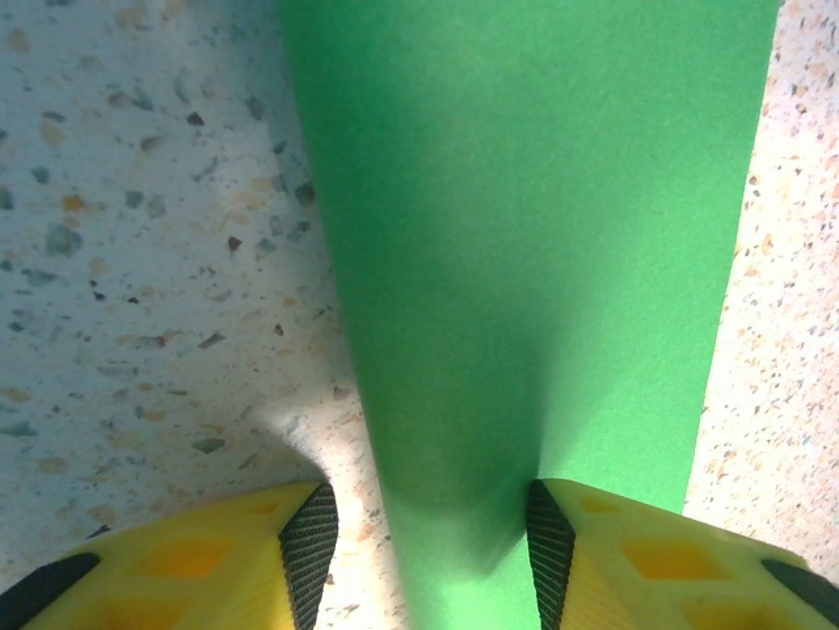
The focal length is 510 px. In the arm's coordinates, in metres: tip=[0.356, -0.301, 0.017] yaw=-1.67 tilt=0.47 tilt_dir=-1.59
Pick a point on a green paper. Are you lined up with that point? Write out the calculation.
Green paper: at (525, 236)
Going straight down, the gripper lands at: (424, 499)
Error right in the picture ~ 0.019 m
Error up in the picture ~ 0.046 m
Picture right, in the arm's axes = (cos(yaw), sin(yaw)) = (cos(-1.67), sin(-1.67)) = (-0.099, -0.995)
Picture up, in the arm's axes = (-sin(yaw), cos(yaw)) = (0.995, -0.099)
Move = error right * picture right + error up * picture up = 0.019 * (-0.099, -0.995) + 0.046 * (0.995, -0.099) = (0.044, -0.023) m
Goal = tip + move = (0.356, -0.301) + (0.044, -0.023) = (0.400, -0.324) m
Length of the move = sqrt(0.044**2 + (-0.023)**2) = 0.050 m
Lined up (within 0.02 m)? 0.050 >= 0.02, so no
